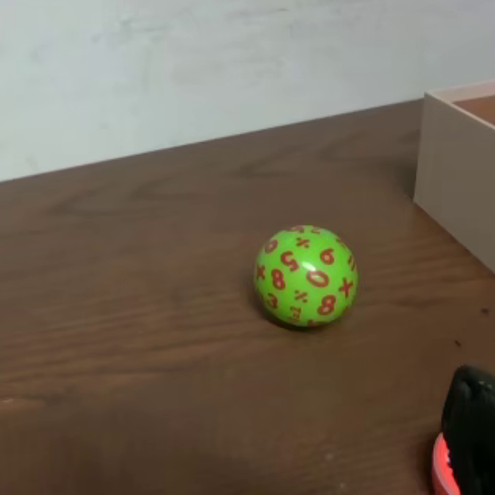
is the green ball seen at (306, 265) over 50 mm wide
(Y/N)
Y

